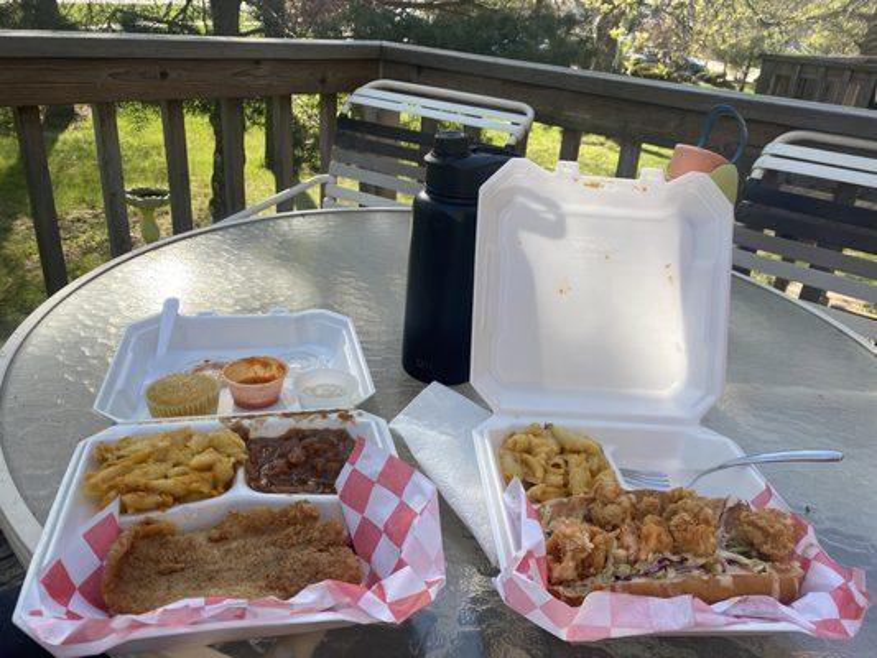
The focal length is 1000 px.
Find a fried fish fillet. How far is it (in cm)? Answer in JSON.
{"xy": [227, 558], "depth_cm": 64.0}
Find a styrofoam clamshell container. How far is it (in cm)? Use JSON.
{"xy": [606, 323], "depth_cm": 81.3}
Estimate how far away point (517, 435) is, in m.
0.75
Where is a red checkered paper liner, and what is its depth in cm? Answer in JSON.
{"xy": [675, 614], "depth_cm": 57.4}
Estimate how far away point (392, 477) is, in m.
0.65
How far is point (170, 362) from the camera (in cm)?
87.5
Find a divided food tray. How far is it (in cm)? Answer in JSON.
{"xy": [194, 520], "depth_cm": 66.8}
